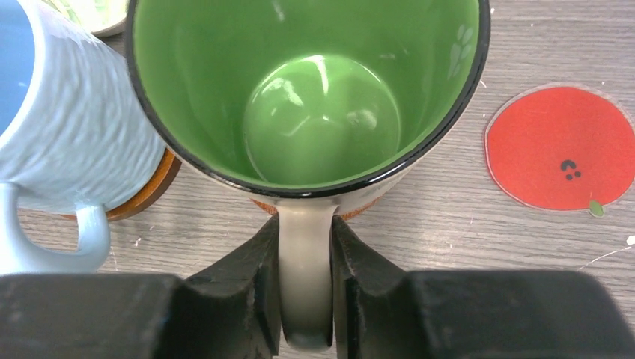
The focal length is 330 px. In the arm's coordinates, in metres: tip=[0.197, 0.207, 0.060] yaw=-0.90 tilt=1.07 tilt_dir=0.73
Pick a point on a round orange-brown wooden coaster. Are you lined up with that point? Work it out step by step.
Round orange-brown wooden coaster: pixel (164, 176)
Going straight down, the gripper lands at: (307, 222)
Gap right in the picture ~ -0.094 m
Gap up in the picture ~ 0.033 m
Picture right, in the arm's axes = (cos(yaw), sin(yaw)) = (cos(-0.90), sin(-0.90)) = (0.622, -0.783)
Picture up, in the arm's axes = (-sin(yaw), cos(yaw)) = (0.783, 0.622)
Move = gap right * picture right + gap up * picture up = -0.094 * (0.622, -0.783) + 0.033 * (0.783, 0.622) = (-0.033, 0.094) m
New position = tip + move = (0.197, 0.207) + (-0.033, 0.094) = (0.164, 0.301) m
Length of the move = sqrt((-0.033)**2 + 0.094**2) = 0.100 m
Lined up (within 0.02 m)? 0.100 >= 0.02, so no
